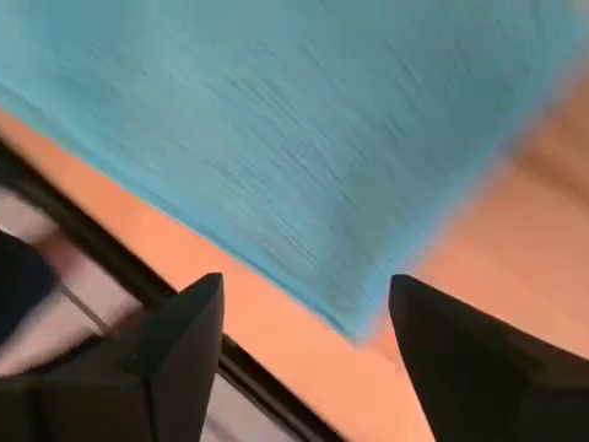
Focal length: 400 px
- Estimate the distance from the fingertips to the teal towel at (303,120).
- 7.3 centimeters.
